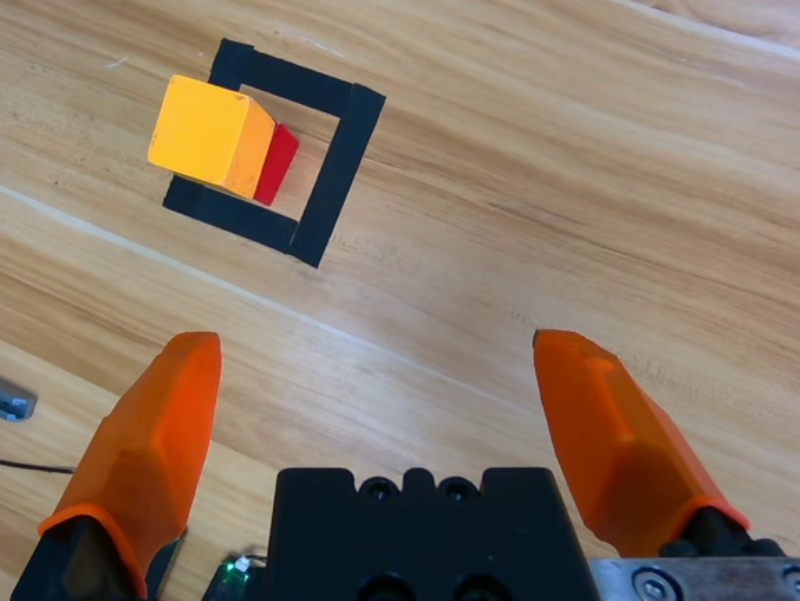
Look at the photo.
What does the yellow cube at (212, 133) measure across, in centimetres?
4.9 cm.

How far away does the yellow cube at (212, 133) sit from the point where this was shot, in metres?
0.234 m.

